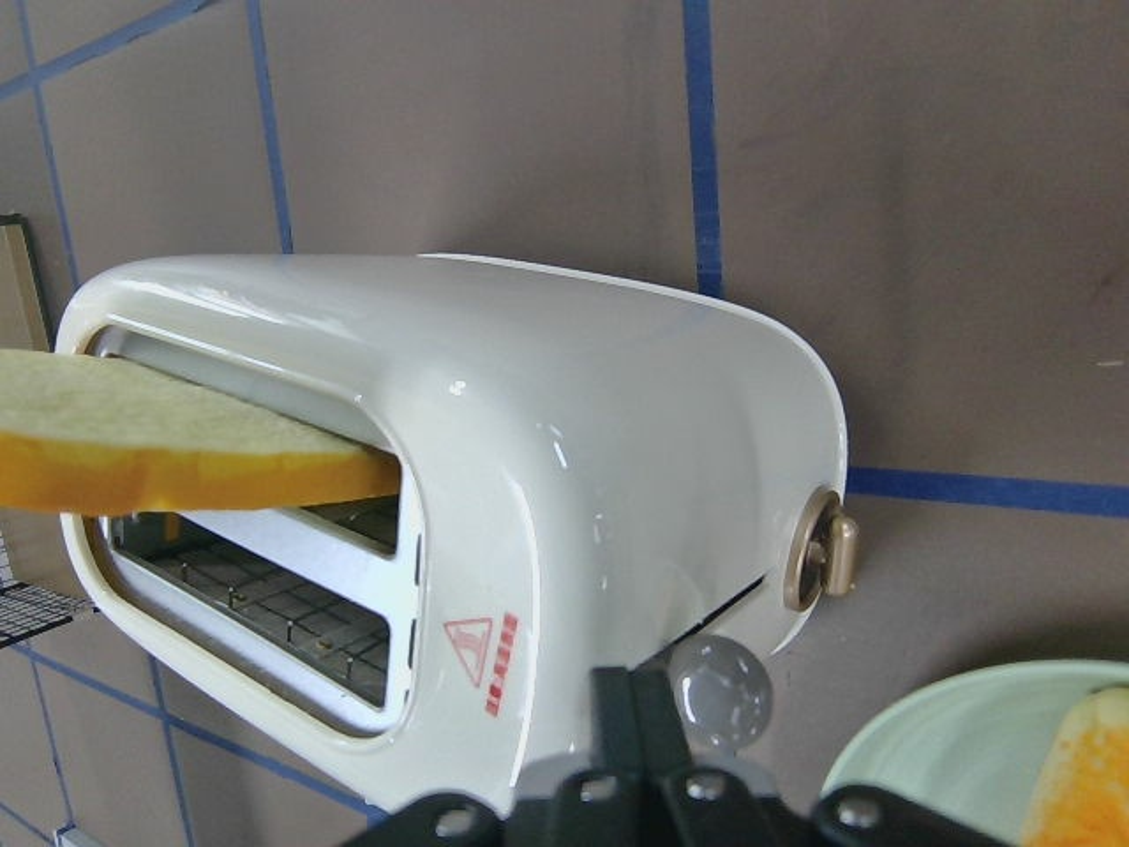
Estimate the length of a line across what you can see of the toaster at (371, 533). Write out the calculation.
Physical size ≈ 25.6 cm
Edges: (64, 535), (852, 530)
Apparent size = sqrt((852 - 64)^2 + (535 - 530)^2) = 788 px
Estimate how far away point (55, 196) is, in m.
0.57
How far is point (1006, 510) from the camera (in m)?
0.27
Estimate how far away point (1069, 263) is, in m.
0.24
